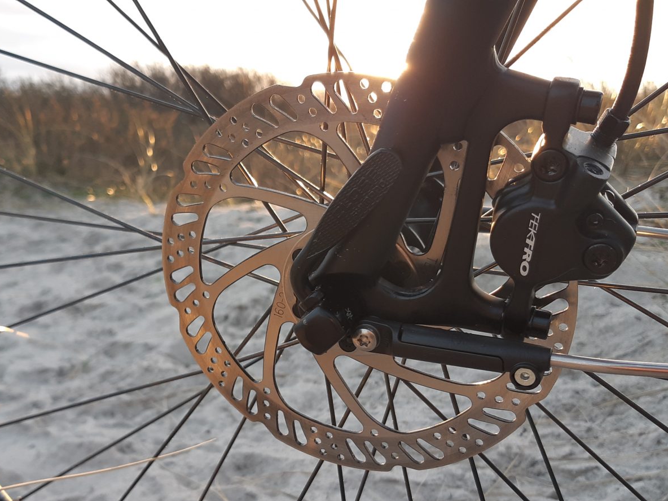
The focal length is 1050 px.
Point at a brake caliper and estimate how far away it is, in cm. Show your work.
Location: (560, 218)
Endpoints: (519, 333), (589, 135)
Size in the image = √((589 - 519)² + (333 - 135)²) = 210 px
Physical size ≈ 7.1 cm
Depth = focal length · physical size / size in the image = 1050 · 7.1 / 210 = 35.5 cm
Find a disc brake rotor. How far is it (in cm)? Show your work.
Location: (304, 202)
Endpoints: (219, 118), (436, 463)
Size in the image = √((436 - 219)² + (463 - 118)²) = 408 px
Physical size ≈ 16.0 cm
Depth = focal length · physical size / size in the image = 1050 · 16.0 / 408 = 41.2 cm
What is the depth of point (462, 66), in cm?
35.4
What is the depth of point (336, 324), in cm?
38.4
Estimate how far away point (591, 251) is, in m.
0.355
